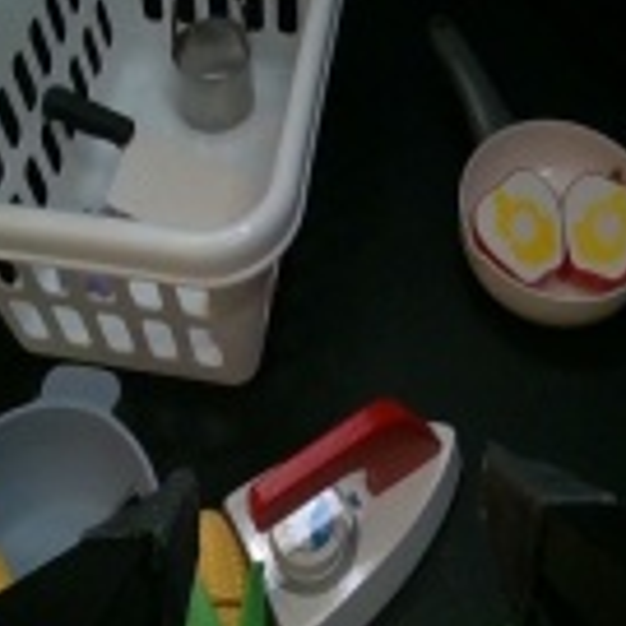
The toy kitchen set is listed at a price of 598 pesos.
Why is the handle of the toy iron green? It is not green; it is red.
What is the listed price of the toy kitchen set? 598 pesos
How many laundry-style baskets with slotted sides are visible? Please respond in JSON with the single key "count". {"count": 1}
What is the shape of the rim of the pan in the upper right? Round
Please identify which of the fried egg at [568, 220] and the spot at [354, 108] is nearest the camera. The fried egg at [568, 220].
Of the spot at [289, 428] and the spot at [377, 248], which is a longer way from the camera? The spot at [377, 248].
